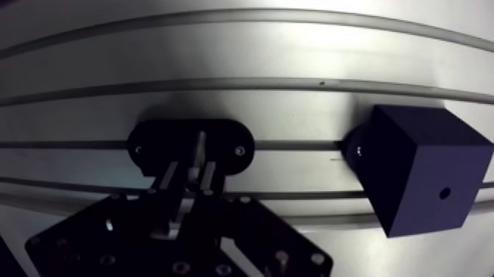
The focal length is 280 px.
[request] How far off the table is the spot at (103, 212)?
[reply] 0.110 m
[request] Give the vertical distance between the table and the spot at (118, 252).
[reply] 0.141 m
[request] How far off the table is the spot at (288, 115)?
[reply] 0.000 m
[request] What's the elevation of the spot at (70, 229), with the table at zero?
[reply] 0.127 m
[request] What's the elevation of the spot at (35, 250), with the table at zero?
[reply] 0.144 m
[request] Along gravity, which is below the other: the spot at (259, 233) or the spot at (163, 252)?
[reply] the spot at (259, 233)
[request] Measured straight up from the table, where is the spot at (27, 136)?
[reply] 0.000 m
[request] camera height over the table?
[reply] 0.200 m
